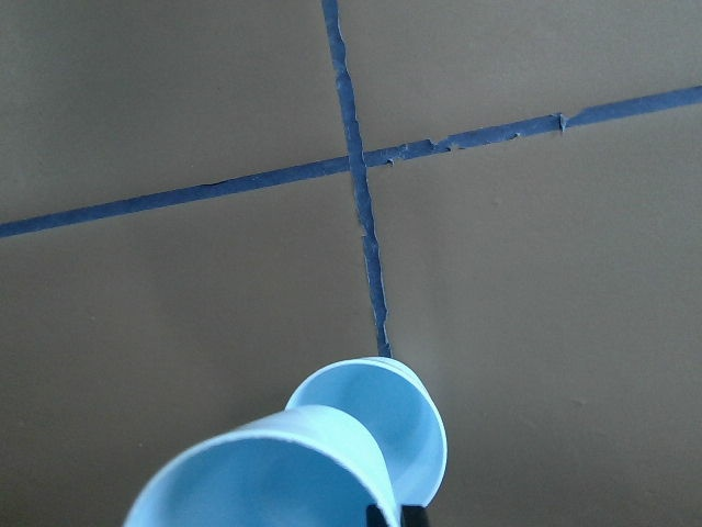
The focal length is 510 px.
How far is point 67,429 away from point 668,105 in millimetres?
432

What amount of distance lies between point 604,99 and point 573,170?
0.150 feet

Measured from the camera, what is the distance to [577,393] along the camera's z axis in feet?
0.966

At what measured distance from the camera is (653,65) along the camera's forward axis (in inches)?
11.60

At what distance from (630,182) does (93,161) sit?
0.345 metres

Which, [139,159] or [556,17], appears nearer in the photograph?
[556,17]

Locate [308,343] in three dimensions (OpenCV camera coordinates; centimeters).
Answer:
(-2.8, 5.1, 32.0)

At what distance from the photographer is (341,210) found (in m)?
0.320

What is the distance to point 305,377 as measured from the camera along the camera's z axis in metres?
0.320

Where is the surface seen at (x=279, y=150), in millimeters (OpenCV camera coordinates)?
(-47, -72, 329)

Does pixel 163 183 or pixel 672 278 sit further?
pixel 163 183

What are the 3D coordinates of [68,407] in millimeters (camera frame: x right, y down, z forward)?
(-193, 99, 345)

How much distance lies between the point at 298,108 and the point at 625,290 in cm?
22.7

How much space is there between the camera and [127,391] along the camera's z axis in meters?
0.339

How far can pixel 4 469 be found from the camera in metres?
0.351

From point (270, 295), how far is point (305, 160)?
9.0cm

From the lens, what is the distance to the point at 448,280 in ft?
1.012

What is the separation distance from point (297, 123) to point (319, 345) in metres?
0.143

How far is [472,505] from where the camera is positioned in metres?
0.301

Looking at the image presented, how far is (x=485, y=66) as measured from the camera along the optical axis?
12.20 inches

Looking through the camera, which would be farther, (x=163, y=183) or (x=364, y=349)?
(x=163, y=183)
